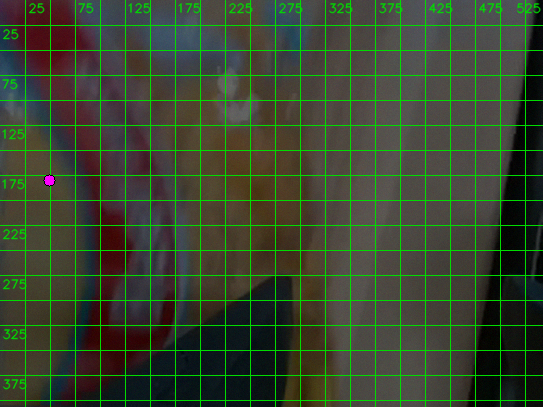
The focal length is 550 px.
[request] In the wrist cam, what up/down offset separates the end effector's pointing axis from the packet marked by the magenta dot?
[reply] In the eye-in-hand camera, the up/down gap between the gripper's aim and the packet marked by the magenta dot is 2.1 cm up.
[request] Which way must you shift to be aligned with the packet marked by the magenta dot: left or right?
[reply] To center on the packet marked by the magenta dot, the arm must translate left.
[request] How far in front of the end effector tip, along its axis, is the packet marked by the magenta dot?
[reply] Looking down the gripper's axis, the fingertips are behind the packet marked by the magenta dot by 1.0 cm.
